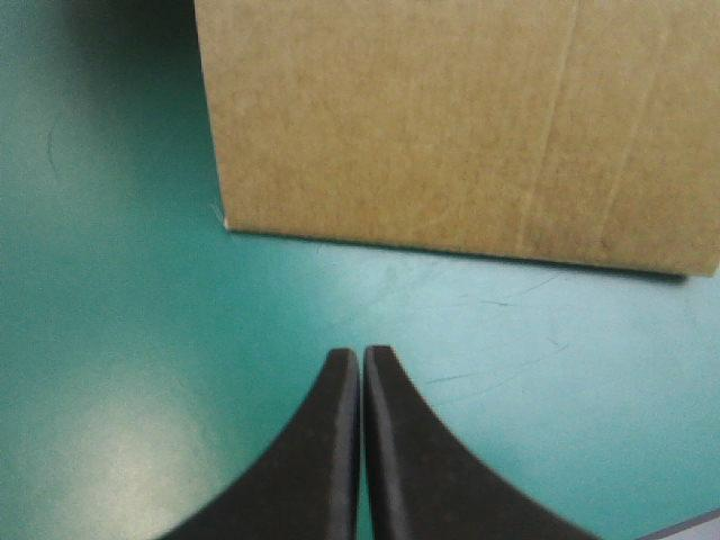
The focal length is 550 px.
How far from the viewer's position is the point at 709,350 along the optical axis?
0.201 metres

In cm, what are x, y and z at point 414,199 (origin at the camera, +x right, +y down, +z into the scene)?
(2.0, -1.4, 18.9)

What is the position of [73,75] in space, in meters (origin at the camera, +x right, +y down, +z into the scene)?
(-0.113, -0.067, 0.226)

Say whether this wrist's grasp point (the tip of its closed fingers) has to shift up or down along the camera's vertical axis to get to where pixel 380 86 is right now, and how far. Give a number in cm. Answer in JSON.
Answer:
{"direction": "up", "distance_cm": 7.7}

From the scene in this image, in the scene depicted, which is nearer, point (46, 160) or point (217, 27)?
point (217, 27)

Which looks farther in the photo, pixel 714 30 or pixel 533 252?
pixel 533 252

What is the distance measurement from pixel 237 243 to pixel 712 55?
16.0cm

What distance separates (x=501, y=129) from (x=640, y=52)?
4.0 centimetres

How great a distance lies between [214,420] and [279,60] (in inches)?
4.87

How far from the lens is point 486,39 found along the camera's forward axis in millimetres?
150

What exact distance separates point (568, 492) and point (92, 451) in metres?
0.164

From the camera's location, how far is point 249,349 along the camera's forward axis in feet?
0.662

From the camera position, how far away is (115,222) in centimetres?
21.3

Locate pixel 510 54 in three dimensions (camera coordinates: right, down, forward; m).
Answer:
(0.042, -0.051, 0.152)

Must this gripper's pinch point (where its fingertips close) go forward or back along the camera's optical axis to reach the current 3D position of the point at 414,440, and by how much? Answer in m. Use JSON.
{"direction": "back", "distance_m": 0.040}

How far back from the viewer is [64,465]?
19.3 cm

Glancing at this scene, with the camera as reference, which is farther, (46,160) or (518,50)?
(46,160)

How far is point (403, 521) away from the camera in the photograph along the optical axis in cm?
6.1

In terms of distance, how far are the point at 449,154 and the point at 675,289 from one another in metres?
0.103

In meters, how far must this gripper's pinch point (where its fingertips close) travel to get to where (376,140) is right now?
0.084

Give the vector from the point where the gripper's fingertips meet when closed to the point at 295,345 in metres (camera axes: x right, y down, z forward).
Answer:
(-0.023, 0.006, 0.082)

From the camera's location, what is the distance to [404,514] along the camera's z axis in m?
0.062

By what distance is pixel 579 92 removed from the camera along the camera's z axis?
158 millimetres

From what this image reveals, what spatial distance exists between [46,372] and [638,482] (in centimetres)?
21.0

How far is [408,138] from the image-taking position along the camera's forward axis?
173 millimetres
